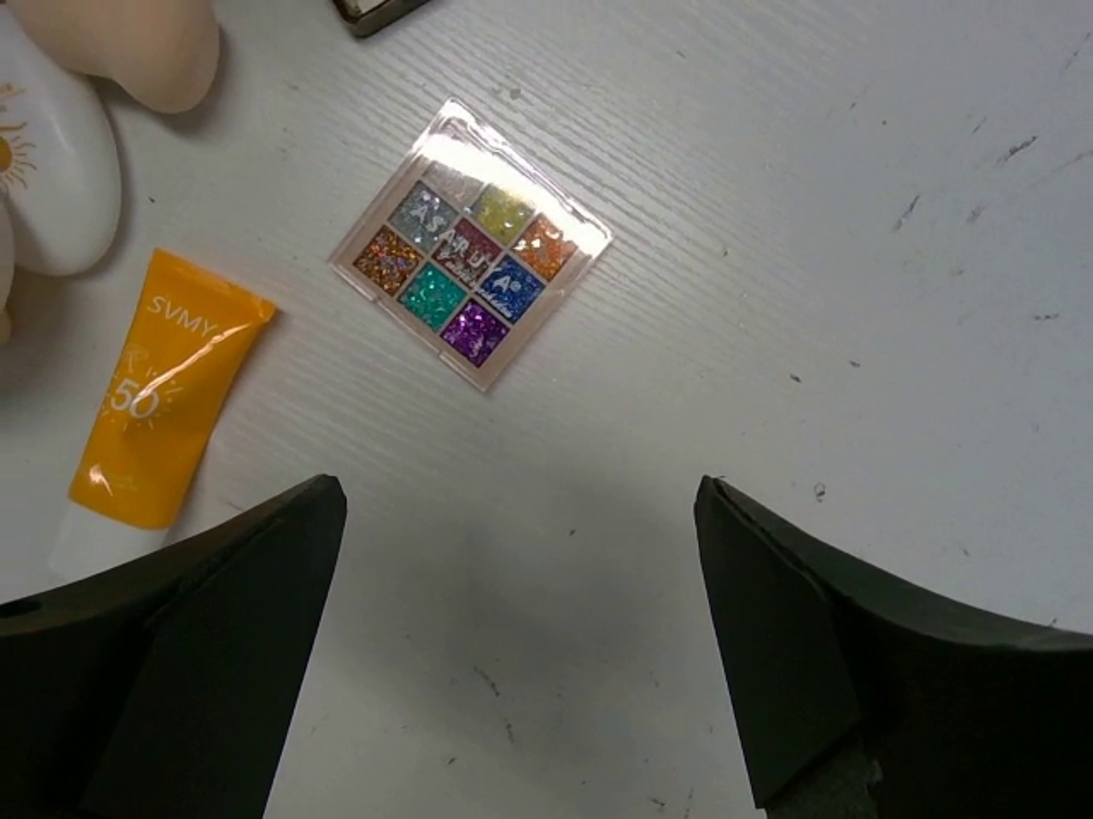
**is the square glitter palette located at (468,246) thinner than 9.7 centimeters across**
Yes

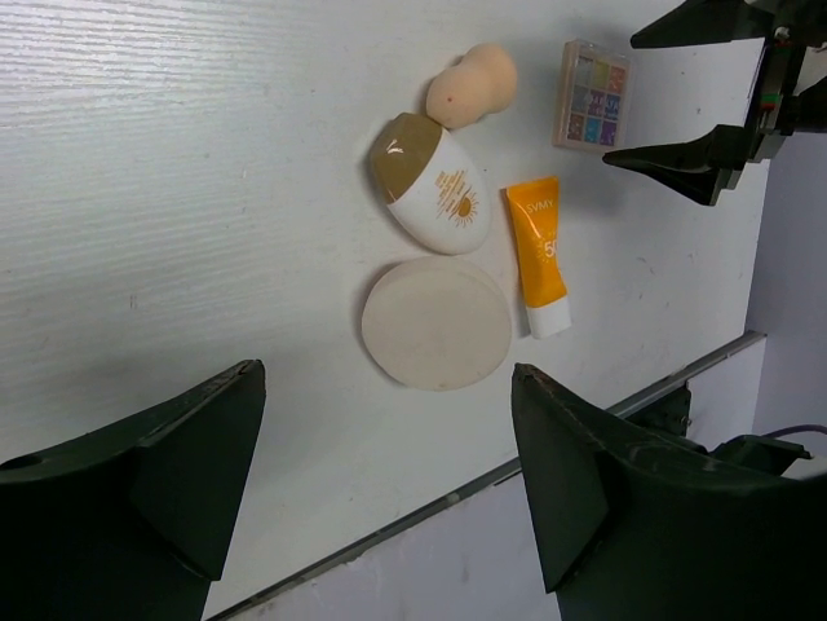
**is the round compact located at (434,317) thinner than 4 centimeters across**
No

